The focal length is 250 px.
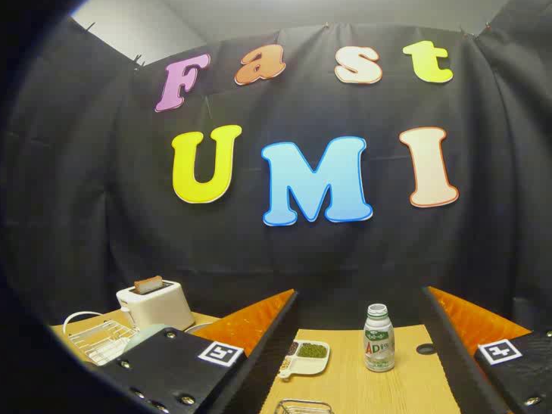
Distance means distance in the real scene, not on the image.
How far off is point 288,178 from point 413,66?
2.146 feet

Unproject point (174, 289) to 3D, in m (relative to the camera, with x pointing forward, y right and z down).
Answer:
(0.655, -0.322, 0.268)

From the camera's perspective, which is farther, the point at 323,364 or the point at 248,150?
the point at 248,150

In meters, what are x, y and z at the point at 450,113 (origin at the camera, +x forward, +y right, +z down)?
(0.621, 0.555, -0.370)

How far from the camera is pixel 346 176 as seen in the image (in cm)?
72.0

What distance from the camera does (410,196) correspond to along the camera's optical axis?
66.1 centimetres

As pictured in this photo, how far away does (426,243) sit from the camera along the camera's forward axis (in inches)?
25.12

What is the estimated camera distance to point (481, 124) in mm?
576

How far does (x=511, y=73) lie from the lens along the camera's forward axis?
447 millimetres

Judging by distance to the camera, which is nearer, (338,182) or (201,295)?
(338,182)

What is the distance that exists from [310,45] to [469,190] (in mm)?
862

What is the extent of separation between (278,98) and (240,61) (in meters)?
0.30

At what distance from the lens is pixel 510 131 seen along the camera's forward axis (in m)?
0.52

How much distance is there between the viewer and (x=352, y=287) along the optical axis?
2.316ft

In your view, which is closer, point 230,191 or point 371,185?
point 371,185

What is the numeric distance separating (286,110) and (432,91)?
52.3 cm

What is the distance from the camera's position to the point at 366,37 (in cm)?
72.2
